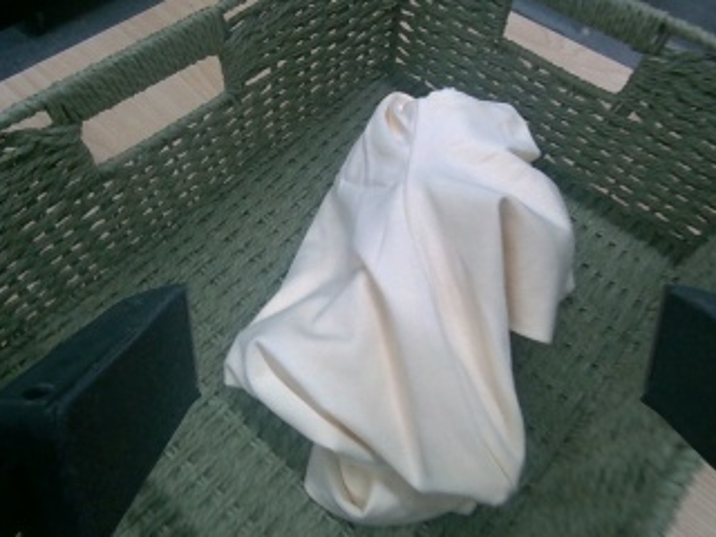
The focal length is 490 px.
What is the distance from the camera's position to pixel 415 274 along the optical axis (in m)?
0.198

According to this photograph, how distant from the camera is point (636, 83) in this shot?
0.832ft

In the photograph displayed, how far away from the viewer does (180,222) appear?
1.003 ft

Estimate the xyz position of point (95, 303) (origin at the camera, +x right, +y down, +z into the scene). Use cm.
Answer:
(-14.7, 1.9, 27.7)

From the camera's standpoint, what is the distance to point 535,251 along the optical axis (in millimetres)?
197

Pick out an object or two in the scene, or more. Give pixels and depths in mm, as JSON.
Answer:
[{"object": "crumpled cream cloth", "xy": [430, 312], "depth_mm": 192}, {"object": "green woven basket", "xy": [115, 211], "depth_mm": 260}]

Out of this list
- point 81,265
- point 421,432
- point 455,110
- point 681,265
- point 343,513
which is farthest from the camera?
point 681,265

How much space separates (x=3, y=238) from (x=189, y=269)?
0.297ft

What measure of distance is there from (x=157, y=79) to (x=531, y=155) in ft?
0.605

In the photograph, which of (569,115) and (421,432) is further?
(569,115)

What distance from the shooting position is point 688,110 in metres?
0.244

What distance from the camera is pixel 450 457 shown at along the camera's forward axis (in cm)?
17.9

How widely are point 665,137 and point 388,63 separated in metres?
0.200

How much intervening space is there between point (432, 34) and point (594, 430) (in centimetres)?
26.4

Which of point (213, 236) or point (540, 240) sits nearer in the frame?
point (540, 240)

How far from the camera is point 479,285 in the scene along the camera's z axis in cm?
19.3

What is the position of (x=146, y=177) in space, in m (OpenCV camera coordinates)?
(-0.112, -0.048, 0.262)

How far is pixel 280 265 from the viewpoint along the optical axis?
0.952 ft
